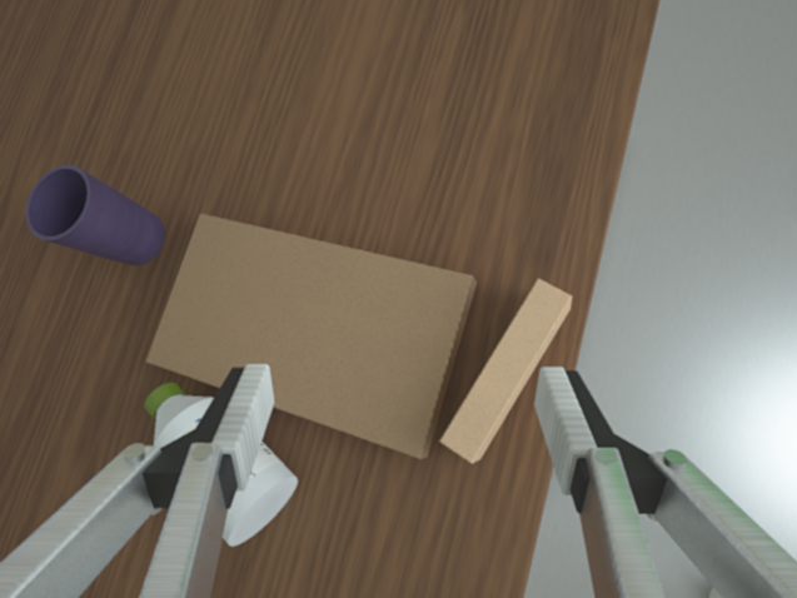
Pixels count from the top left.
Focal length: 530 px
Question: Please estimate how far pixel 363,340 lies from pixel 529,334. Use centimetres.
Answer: 13.0 cm

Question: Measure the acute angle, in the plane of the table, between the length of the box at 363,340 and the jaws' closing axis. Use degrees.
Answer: 17°

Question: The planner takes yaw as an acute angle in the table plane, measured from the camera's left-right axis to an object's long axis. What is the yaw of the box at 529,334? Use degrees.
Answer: 57°

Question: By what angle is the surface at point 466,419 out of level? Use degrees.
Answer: 0°

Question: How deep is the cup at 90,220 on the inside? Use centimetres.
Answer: 8.9 cm

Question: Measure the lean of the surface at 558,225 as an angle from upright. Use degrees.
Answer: 90°

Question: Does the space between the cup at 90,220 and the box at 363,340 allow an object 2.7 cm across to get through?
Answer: yes

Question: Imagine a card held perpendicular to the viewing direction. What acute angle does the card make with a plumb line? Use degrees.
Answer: 70°

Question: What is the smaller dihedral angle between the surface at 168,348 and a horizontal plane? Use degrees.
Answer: 0°

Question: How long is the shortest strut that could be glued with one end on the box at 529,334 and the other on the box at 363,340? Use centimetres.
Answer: 1.4 cm

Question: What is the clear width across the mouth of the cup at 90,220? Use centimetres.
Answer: 6.0 cm

